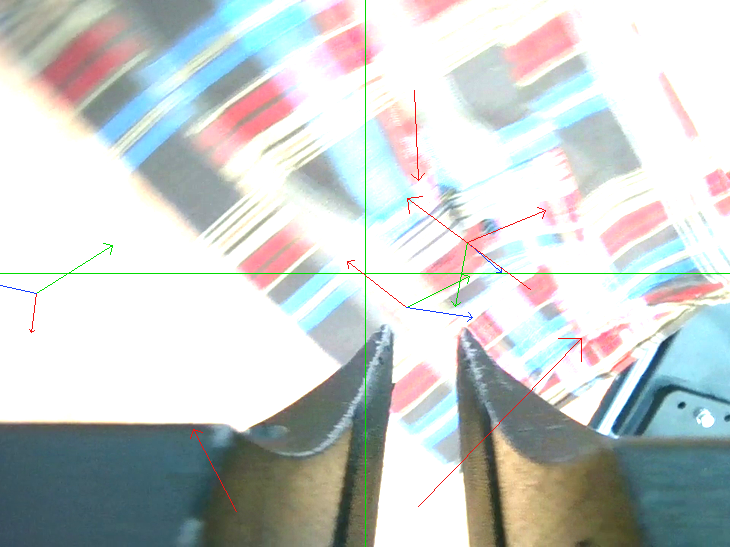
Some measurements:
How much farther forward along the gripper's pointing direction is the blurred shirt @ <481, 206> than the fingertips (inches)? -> 5.0 inches
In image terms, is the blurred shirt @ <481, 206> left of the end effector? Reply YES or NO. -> NO
